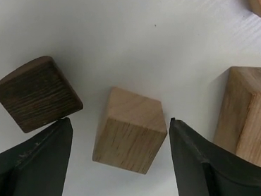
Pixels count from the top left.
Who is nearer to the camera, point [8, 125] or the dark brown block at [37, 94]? It's the dark brown block at [37, 94].
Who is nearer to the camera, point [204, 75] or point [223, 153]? It's point [223, 153].
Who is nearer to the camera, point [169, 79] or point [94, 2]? It's point [94, 2].
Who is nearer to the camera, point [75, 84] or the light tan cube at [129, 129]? It's the light tan cube at [129, 129].
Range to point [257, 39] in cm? That's 13.7 cm.
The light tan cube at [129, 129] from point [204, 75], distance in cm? Around 5.2 cm.
